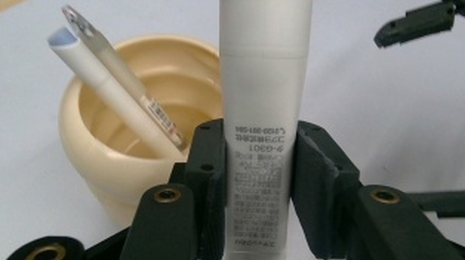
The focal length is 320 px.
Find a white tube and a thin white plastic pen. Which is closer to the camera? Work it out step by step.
White tube: pixel (258, 133), depth ≈ 8.3 cm
Thin white plastic pen: pixel (95, 40), depth ≈ 15.3 cm
Compare the depths: 8.3 < 15.3
Answer: white tube
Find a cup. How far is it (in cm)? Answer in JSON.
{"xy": [171, 59], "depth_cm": 19.4}
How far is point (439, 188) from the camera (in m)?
0.26
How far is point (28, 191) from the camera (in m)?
0.23
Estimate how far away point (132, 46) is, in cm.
17.7
